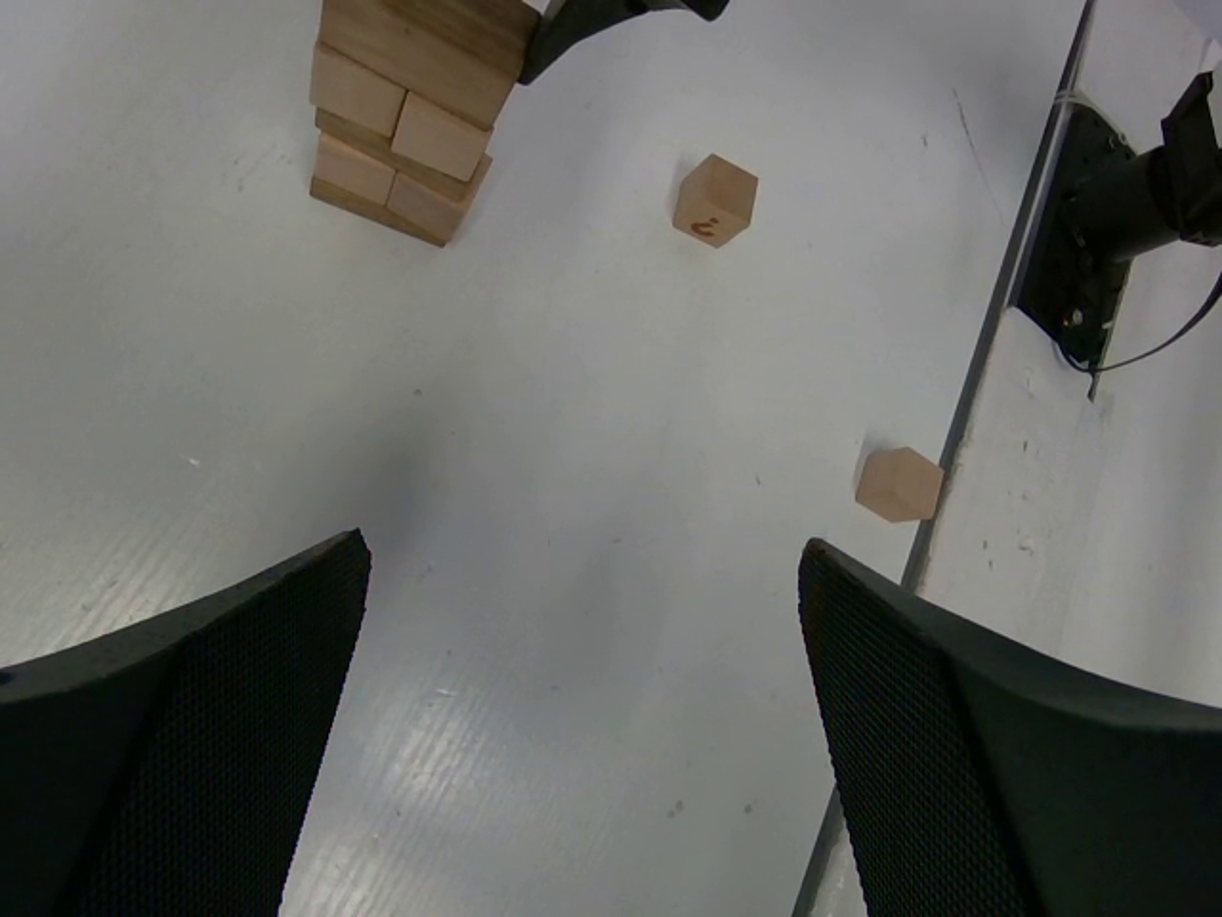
Held up as a printed transparency and seen from its reverse side, which side of the small cube at [434, 138] would the block at [715, 209] be on, left or right? Format: JSON
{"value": "left"}

Suppose the frame gets spun around a half turn. Would the small cube at [434, 138] then be to the left or right of the block at [715, 209]? Format: JSON
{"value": "right"}

